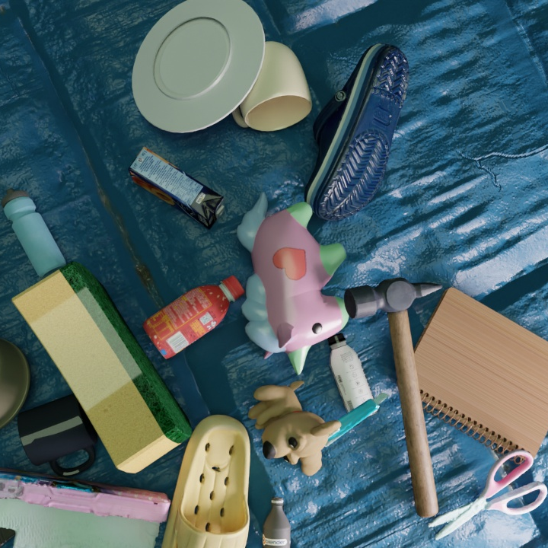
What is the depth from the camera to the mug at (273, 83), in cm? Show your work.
Edges: (282, 43), (243, 127)
Real span parallel to the image plane ≈ 12.9 cm
Span in the image = √((282 − 243)² + (127 − 43)²) = 93 px
Focal length ≈ 700 px
Depth = focal length × real span ÷ span in the image = 700 × 12.9 ÷ 93 = 97.1 cm
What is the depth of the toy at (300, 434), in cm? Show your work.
Edges: (255, 390), (337, 430)
Real span parallel to the image plane ≈ 11.9 cm
Span in the image = √((337 − 255)² + (430 − 390)²) = 91 px
Depth = focal length × real span ÷ span in the image = 700 × 11.9 ÷ 91 = 91.5 cm
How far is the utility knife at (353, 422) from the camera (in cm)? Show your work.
Edges: (328, 439), (388, 396)
Real span parallel to the image plane ≈ 9.7 cm
Span in the image = √((388 − 328)² + (439 − 396)²) = 74 px
Depth = focal length × real span ÷ span in the image = 700 × 9.7 ÷ 74 = 91.8 cm
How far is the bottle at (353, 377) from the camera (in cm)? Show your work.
Edges: (334, 335), (360, 404)
Real span parallel to the image plane ≈ 10.0 cm
Span in the image = √((360 − 334)² + (404 − 335)²) = 74 px
Depth = focal length × real span ÷ span in the image = 700 × 10.0 ÷ 74 = 94.6 cm
